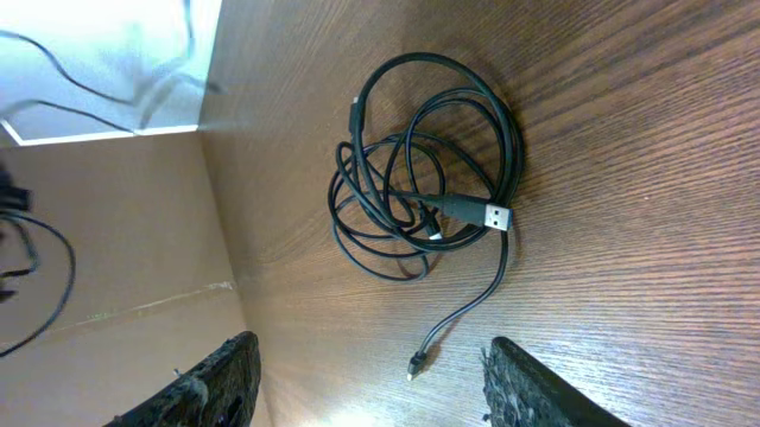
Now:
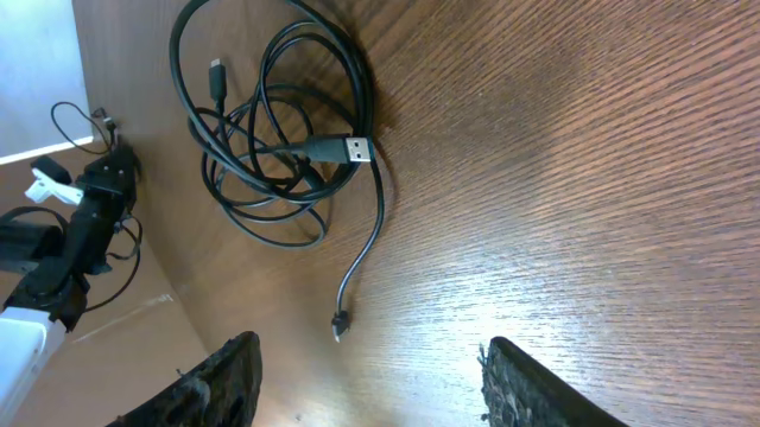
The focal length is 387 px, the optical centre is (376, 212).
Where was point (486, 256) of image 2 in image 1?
[608, 347]
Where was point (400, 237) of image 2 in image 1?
[511, 302]
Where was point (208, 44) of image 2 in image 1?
[351, 79]
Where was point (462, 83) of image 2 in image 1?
[628, 183]
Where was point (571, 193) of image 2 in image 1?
[734, 317]
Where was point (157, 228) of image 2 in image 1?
[237, 220]
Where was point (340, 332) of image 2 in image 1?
[415, 372]
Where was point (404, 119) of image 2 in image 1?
[550, 197]
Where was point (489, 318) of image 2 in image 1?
hidden
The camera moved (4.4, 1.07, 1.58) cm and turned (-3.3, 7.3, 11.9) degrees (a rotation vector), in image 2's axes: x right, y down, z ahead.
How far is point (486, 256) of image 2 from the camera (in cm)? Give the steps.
Match in image 1: (608, 347)
Lens distortion: small
Without the rotation = (608, 347) rotated by (3.3, -7.3, -11.9) degrees = (561, 273)
Parallax in x = 561 - 486 = 75 px
Pixels from centre = 561 - 376 = 185 px
Depth = (focal length · move right - pixels from centre · move ahead) / parallax = (387 · 4.4 - 185 · 1.58) / 75 = (1702.8 - 292.3) / 75 = 1410.5 / 75 = 18.8 cm
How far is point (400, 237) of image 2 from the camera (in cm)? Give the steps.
Match in image 1: (511, 302)
Lens distortion: small
Without the rotation = (511, 302) rotated by (3.3, -7.3, -11.9) degrees = (470, 253)
Parallax in x = 470 - 400 = 70 px
Pixels from centre = 470 - 376 = 94 px
Depth = (focal length · move right - pixels from centre · move ahead) / parallax = (387 · 4.4 - 94 · 1.58) / 70 = (1702.8 - 148.52) / 70 = 1554.28 / 70 = 22.2 cm
